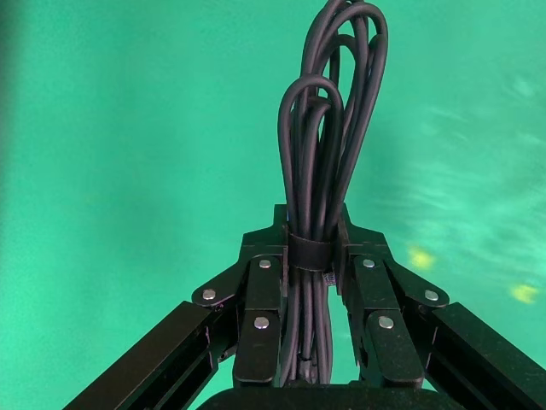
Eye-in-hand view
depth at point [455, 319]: 9.6cm
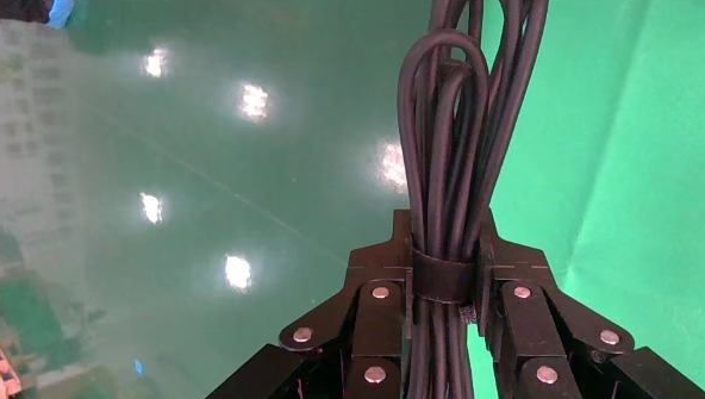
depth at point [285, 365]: 10.0cm
